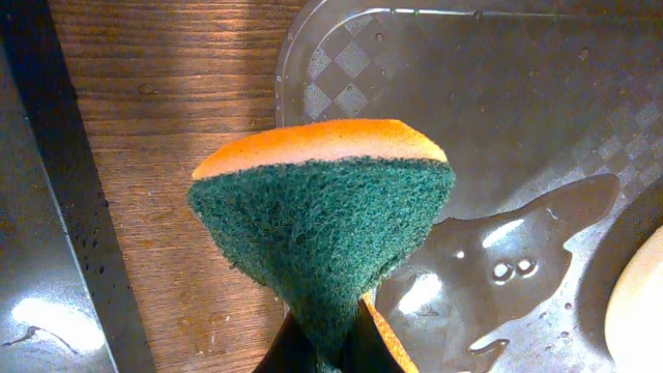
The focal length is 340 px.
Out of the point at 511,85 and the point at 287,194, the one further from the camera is the point at 511,85.
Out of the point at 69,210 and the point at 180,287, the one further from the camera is the point at 180,287.
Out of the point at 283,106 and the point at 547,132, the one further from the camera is the point at 547,132.
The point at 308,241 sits 69 mm from the camera.
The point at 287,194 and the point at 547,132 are 175 mm apart.
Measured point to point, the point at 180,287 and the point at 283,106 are 112 mm apart.
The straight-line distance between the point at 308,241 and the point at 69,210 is 144 mm.
